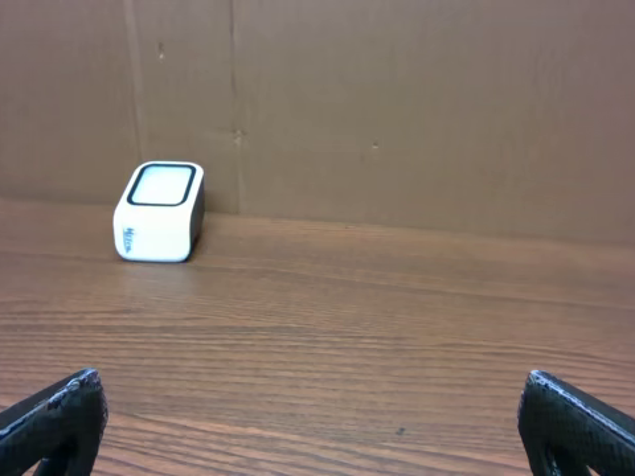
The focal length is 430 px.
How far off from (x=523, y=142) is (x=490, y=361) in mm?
323

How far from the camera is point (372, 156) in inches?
23.28

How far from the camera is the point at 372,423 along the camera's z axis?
313 millimetres

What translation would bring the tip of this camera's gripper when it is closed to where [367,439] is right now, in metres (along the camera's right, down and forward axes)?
(0.036, 0.106, 0.205)

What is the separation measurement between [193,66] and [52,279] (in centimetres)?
31.8

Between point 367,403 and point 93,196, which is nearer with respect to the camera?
point 367,403

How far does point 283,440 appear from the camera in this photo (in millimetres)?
296

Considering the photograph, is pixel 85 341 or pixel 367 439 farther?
pixel 85 341

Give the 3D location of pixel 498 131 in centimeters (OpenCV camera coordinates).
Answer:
(23.6, -13.9, 56.2)

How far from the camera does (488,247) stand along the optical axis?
0.583 metres

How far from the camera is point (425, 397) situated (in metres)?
0.337

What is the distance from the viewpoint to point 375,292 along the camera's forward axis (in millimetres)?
471

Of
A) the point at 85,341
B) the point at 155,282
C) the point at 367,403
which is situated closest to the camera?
the point at 367,403

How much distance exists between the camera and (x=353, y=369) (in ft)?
1.190

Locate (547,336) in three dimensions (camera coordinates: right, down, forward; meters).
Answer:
(0.220, 0.095, 0.415)

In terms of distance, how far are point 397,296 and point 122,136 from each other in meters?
0.450

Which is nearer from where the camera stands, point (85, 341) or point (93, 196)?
point (85, 341)

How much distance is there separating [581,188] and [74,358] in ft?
2.067

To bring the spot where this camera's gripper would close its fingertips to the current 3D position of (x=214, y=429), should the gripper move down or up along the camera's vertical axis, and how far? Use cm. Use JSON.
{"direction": "down", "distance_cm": 10.1}

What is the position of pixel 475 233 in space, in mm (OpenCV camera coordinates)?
(227, -7, 622)

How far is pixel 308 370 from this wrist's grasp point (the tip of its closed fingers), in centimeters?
27.5

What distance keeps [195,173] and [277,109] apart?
0.141 metres

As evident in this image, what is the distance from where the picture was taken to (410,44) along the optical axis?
52.9 cm

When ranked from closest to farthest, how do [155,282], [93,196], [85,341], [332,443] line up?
[332,443] → [85,341] → [155,282] → [93,196]

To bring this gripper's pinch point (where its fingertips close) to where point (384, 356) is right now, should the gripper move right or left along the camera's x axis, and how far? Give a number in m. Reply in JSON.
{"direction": "right", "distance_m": 0.060}

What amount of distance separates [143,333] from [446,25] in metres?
0.483

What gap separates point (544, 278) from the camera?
0.515m
